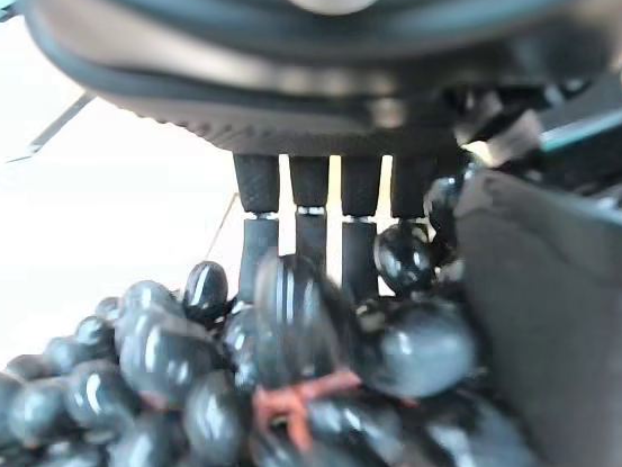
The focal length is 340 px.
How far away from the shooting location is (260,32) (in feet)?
0.161

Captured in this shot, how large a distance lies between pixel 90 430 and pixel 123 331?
0.072 feet

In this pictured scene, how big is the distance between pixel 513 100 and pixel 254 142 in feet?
0.168

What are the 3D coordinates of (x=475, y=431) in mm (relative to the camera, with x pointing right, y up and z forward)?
(30, -37, 59)

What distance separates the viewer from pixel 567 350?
0.053m

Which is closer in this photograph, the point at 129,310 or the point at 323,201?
the point at 129,310

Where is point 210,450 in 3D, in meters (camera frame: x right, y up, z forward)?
(-0.018, -0.040, 0.061)

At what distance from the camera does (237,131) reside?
0.236 feet

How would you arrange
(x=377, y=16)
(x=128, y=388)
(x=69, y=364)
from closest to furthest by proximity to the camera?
(x=377, y=16) → (x=128, y=388) → (x=69, y=364)

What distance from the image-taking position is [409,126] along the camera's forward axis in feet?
0.213

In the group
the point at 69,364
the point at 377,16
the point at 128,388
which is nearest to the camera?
the point at 377,16

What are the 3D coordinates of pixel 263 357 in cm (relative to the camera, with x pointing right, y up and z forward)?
(-0.9, -2.4, 6.7)

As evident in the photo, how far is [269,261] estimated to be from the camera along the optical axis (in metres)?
0.073

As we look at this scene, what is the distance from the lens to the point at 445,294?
0.074 meters

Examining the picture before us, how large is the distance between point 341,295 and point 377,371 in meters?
0.017

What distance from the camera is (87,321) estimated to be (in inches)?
4.44

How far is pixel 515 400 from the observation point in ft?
0.202

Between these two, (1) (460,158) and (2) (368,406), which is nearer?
(2) (368,406)

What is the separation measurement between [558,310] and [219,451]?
6.4 cm

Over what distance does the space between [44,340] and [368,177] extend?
0.629 feet

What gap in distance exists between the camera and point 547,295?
5.4 cm

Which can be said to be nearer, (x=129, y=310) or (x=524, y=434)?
(x=524, y=434)

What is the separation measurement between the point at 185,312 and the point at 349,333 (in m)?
0.055
